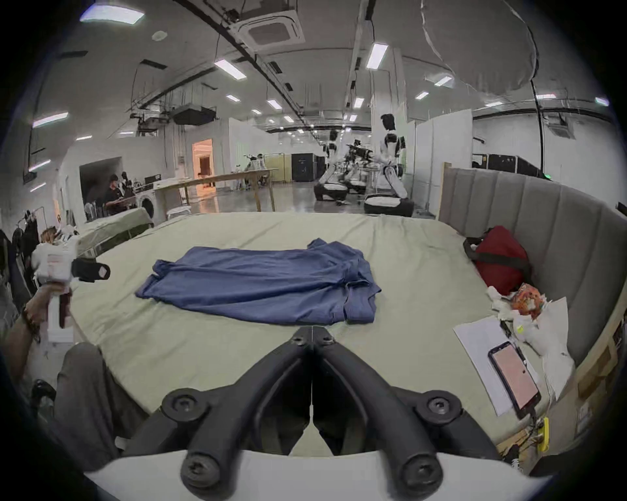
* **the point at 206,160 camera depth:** 627.3 centimeters
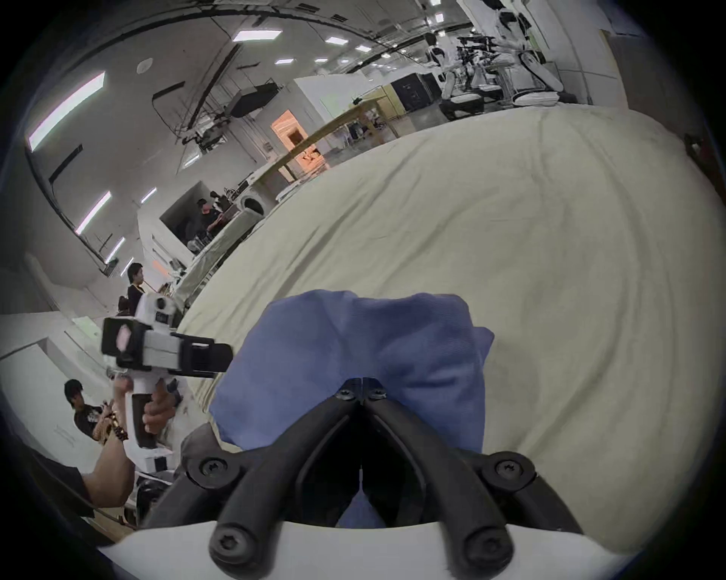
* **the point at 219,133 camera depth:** 497.8 centimeters
